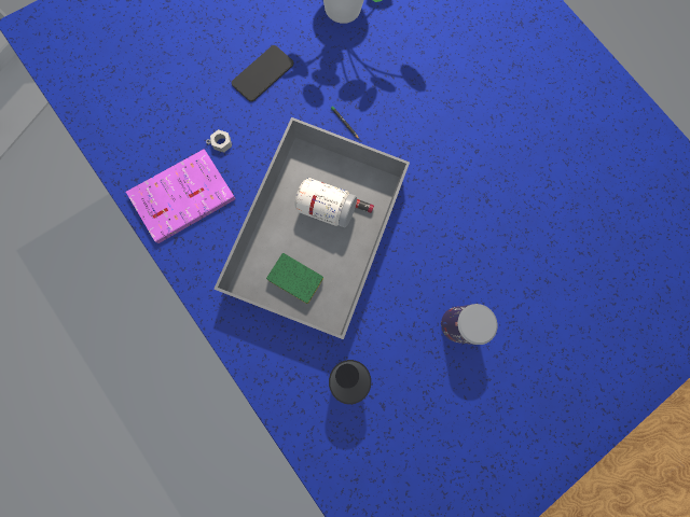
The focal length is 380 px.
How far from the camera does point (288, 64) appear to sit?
878 mm

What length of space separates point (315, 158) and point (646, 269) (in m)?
0.78

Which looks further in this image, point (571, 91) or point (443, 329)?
point (571, 91)

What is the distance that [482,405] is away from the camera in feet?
2.54

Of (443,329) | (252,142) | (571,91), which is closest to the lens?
(443,329)

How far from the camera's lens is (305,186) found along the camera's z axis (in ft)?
2.48

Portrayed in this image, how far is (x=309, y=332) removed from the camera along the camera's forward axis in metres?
0.78

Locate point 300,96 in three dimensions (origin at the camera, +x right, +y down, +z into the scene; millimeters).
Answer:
(-103, -372, 874)

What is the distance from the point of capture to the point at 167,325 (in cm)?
154.2

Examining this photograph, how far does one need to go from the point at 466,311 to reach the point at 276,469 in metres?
1.16

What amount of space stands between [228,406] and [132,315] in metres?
0.54

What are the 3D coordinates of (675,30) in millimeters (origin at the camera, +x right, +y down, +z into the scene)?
(1676, -1157, 1933)

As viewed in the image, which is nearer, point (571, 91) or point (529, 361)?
point (529, 361)

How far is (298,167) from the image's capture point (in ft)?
2.76

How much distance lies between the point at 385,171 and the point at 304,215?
0.677 ft

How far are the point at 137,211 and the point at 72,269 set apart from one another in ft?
3.42

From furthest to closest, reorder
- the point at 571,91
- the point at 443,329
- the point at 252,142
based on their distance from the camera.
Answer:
the point at 571,91
the point at 252,142
the point at 443,329

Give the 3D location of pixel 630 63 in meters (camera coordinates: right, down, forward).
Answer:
(1.410, -0.968, 1.884)

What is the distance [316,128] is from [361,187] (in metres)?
0.16

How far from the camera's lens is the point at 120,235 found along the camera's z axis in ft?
5.24

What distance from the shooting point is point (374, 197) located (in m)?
0.84

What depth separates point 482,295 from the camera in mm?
815
